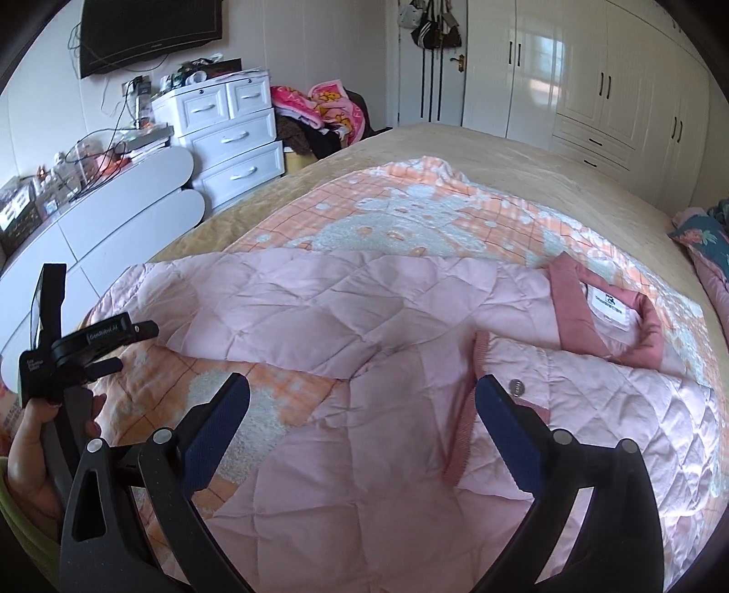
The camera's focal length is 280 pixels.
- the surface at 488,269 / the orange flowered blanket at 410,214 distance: 0.20 m
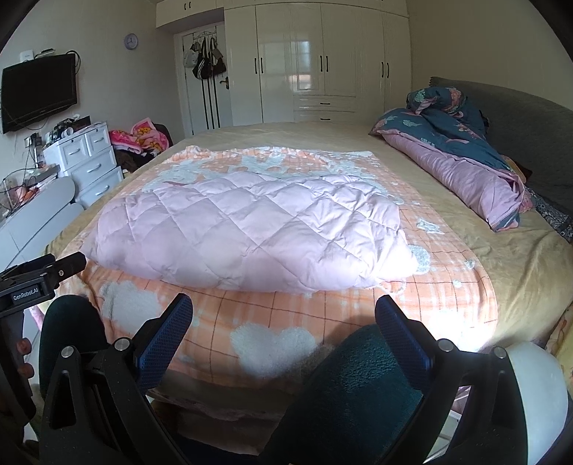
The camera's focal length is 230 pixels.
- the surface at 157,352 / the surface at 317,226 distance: 0.28 m
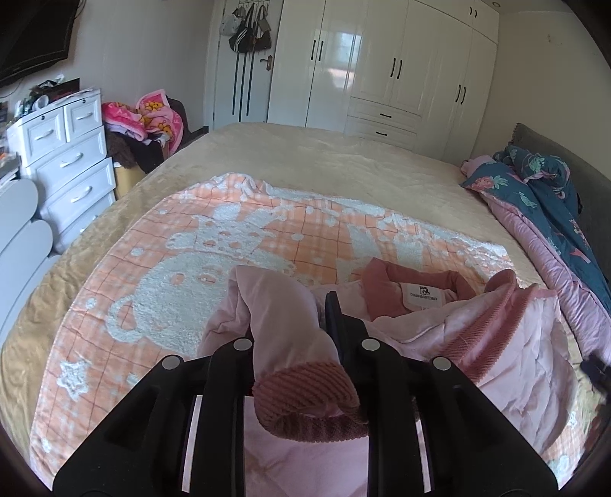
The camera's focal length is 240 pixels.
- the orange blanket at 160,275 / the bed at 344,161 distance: 0.82 m
